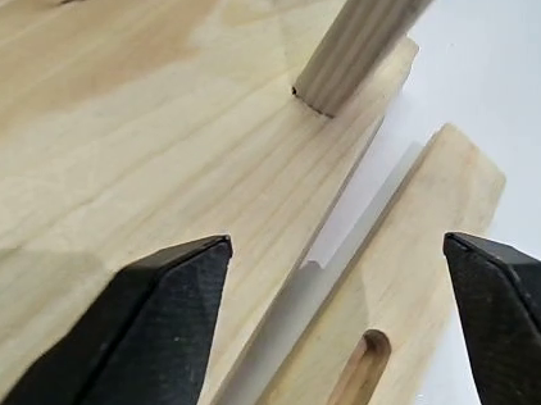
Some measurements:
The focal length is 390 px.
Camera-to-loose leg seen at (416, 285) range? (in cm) Estimated at 12.7 cm.
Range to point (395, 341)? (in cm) Maybe 11.5 cm.
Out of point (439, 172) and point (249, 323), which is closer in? Point (249, 323) is nearer.
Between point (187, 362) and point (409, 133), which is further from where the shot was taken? It would be point (409, 133).
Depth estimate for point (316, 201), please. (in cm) Somewhere near 13.8 cm.
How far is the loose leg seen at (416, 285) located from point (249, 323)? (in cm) I get 5.7 cm.
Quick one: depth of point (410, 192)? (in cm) The camera is 14.8 cm from point (410, 192).
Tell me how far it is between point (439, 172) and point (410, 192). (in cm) The distance is about 2.1 cm.
